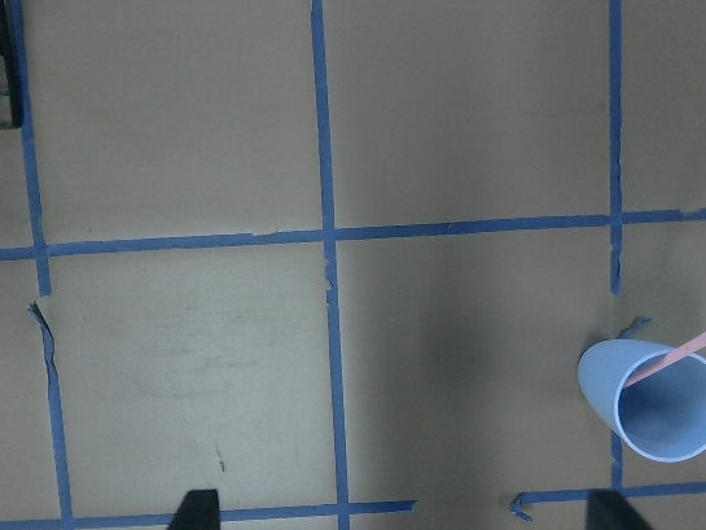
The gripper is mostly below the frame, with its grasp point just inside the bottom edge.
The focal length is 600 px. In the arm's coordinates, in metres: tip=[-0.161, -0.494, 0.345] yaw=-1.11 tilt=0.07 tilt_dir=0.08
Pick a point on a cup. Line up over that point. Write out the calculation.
Cup: pixel (660, 403)
Where the gripper would land: (360, 335)
Gap right in the image ≈ 0.237 m
Gap up in the image ≈ -0.056 m
Image right, in the arm's axes = (cos(yaw), sin(yaw)) = (cos(-1.11), sin(-1.11)) = (0.445, -0.896)
Image up, in the arm's axes = (-sin(yaw), cos(yaw)) = (0.896, 0.445)
Move = gap right × image right + gap up × image up = 0.237 × (0.445, -0.896) + (-0.056) × (0.896, 0.445) = (0.055, -0.237) m
Target = tip + move = (-0.161, -0.494) + (0.055, -0.237) = (-0.106, -0.731) m
Length of the move = √(0.055² + (-0.237)²) = 0.243 m
Lined up before the move (within 0.02 m)? 0.243 ≥ 0.02, so no
